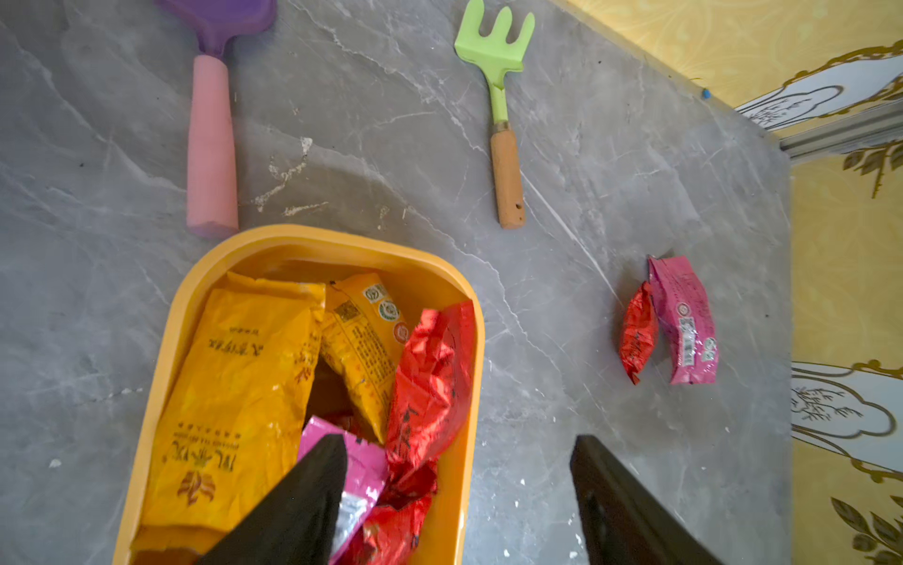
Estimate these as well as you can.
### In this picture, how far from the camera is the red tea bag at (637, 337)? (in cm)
Approximately 31.5 cm

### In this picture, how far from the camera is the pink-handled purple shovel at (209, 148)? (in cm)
Approximately 19.0 cm

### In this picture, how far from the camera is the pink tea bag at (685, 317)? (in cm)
Approximately 34.4 cm

